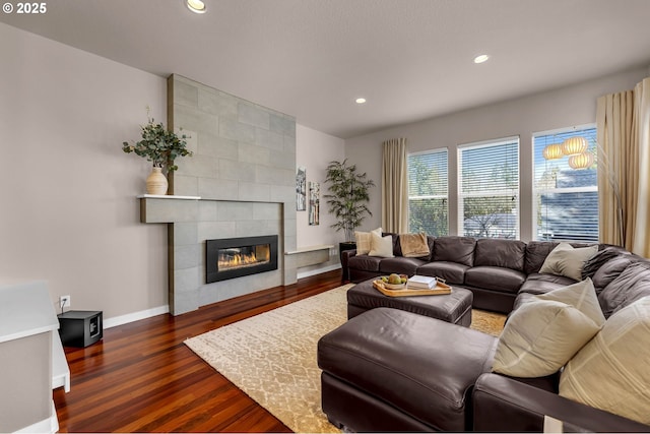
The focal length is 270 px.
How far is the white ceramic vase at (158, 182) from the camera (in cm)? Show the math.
Endpoints: (157, 166), (157, 195)
Physical size: about 31.0 cm
Size in pixels = 195 - 166 = 29 px
Depth = focal length * physical size / size in pixels = 270 * 31.0 / 29 = 288.6 cm
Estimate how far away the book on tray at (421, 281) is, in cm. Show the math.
Endpoints: (407, 281), (436, 284)
Physical size: about 27.4 cm
Size in pixels = sqrt((436 - 407)^2 + (284 - 281)^2) = 29 px
Depth = focal length * physical size / size in pixels = 270 * 27.4 / 29 = 255.1 cm
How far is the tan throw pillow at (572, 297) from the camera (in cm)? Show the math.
Endpoints: (538, 295), (603, 324)
Physical size: about 32.0 cm
Size in pixels = sqrt((603 - 538)^2 + (324 - 295)^2) = 71 px
Depth = focal length * physical size / size in pixels = 270 * 32.0 / 71 = 121.7 cm
